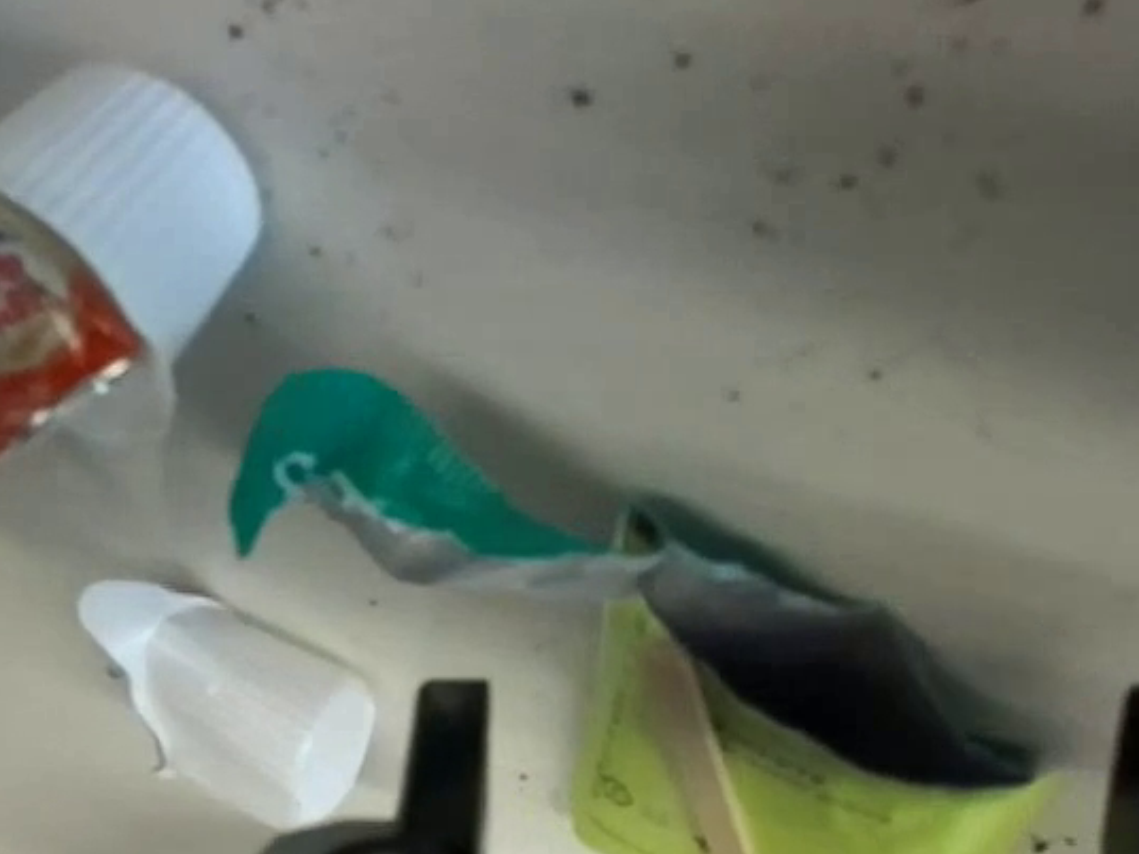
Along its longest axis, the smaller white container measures 1.8 inches.
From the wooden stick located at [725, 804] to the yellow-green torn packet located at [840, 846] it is 0.6 inches.
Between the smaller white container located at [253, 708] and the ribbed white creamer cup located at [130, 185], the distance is 3.5 inches.
